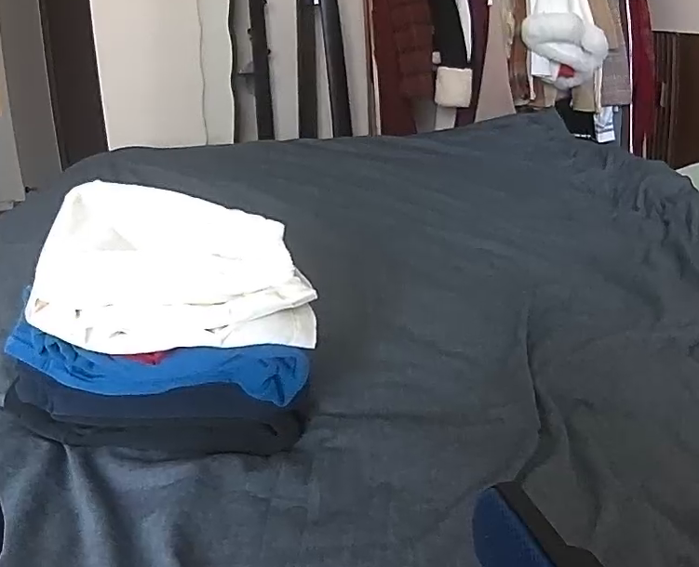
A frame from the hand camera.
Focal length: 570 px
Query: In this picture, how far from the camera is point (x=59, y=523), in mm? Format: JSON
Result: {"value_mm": 335}
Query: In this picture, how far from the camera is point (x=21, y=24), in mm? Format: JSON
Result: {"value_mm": 2907}
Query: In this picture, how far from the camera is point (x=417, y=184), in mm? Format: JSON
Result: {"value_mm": 1192}
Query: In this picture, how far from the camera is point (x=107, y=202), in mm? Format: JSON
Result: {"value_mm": 468}
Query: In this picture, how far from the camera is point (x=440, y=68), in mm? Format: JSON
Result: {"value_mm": 1578}
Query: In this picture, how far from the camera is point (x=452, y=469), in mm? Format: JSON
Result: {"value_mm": 423}
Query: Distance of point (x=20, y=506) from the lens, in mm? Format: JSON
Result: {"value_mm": 343}
